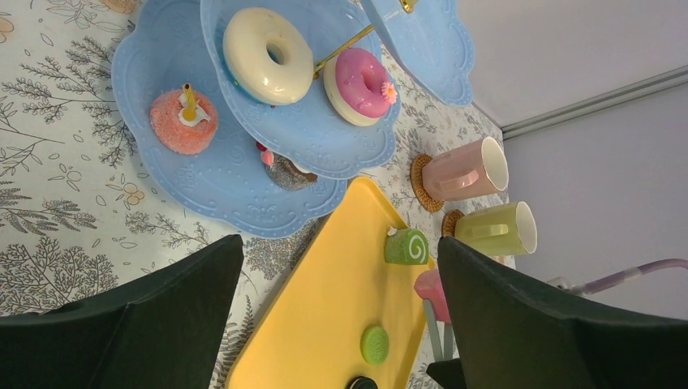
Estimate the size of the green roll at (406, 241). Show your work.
Actual size ≈ 4.7 cm
Opposite edges: (406, 228), (406, 264)
Size in pixels = 264 - 228 = 36 px
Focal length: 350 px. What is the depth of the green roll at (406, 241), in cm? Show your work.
Distance = focal length × actual size / size in pixels = 350 × 4.7 / 36 = 45.7 cm
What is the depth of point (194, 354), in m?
0.103
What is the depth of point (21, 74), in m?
0.241
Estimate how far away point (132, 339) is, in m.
0.073
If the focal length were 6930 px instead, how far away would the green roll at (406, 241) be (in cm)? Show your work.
Distance = focal length × actual size / size in pixels = 6930 × 4.7 / 36 = 904.8 cm
